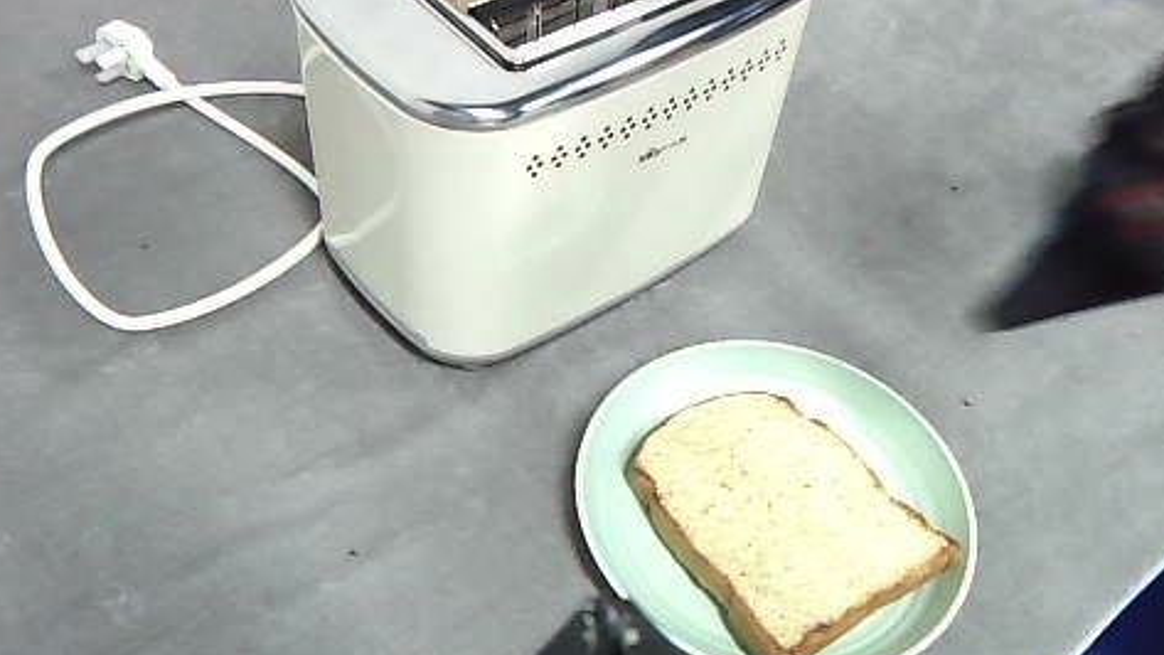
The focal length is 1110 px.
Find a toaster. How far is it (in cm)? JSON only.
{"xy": [545, 163], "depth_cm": 49.5}
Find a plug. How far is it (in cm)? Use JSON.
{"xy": [119, 52], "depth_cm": 70.6}
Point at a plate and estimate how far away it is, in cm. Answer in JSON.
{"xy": [628, 422], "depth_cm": 58.7}
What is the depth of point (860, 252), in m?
0.69
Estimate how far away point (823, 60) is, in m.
0.81
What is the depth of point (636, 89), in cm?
50.1
